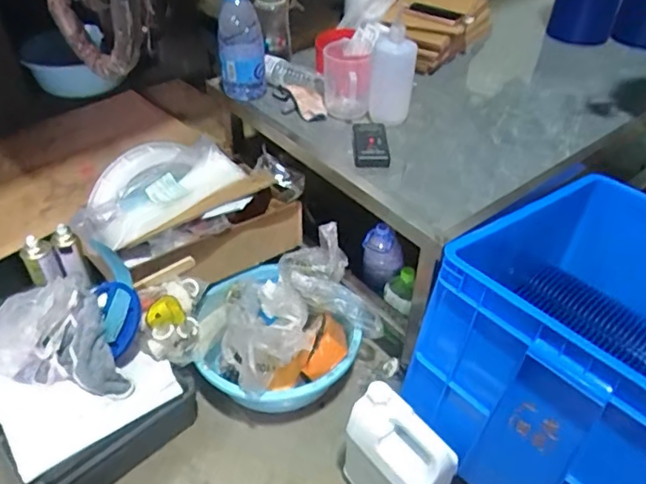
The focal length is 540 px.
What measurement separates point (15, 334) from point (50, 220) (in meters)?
0.370

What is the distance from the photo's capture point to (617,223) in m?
1.170

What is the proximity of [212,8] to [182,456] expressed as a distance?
1.730 meters

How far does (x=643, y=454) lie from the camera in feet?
2.250

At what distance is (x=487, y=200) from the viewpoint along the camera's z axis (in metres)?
1.024

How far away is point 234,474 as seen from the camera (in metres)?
1.039

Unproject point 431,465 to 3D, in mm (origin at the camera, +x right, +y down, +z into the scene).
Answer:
(166, 342, 824)

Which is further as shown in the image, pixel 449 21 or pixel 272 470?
pixel 449 21

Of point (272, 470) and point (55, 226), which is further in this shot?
point (55, 226)

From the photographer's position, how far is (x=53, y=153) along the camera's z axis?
143.5 centimetres

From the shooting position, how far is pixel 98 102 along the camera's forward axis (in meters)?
1.544

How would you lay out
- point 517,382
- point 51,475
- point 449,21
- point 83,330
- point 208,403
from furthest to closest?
1. point 449,21
2. point 208,403
3. point 83,330
4. point 51,475
5. point 517,382

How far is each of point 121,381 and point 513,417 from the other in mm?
691

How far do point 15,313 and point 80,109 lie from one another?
2.434 feet

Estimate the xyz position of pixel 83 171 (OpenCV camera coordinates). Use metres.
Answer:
(-0.603, -0.178, 1.355)

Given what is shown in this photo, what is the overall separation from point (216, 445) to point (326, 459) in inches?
8.78

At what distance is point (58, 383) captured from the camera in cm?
100.4

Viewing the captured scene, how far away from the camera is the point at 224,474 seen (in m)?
1.039

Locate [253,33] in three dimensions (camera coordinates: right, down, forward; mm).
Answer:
(-145, -436, 1125)

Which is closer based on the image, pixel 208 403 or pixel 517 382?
pixel 517 382

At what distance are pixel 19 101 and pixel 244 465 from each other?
1240 mm

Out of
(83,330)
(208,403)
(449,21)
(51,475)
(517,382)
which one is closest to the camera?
(517,382)

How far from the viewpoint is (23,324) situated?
961 mm
